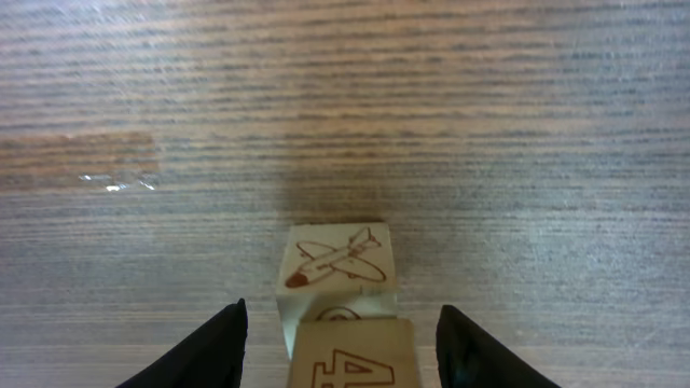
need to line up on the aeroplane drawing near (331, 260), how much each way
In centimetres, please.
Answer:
Left by 0.3 centimeters, up by 1.7 centimeters.
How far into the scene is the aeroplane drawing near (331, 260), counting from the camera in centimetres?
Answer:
9.2 centimeters.
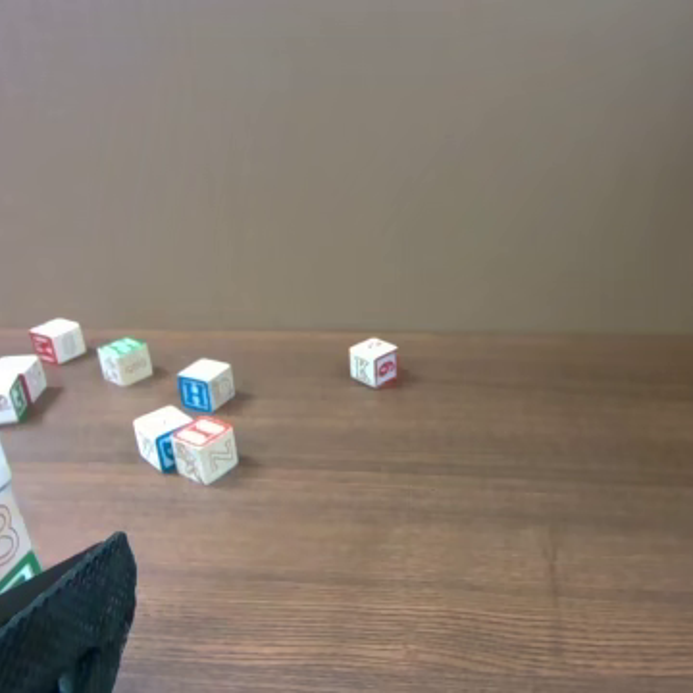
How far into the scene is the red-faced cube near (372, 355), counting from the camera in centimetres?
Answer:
52.5 centimeters.
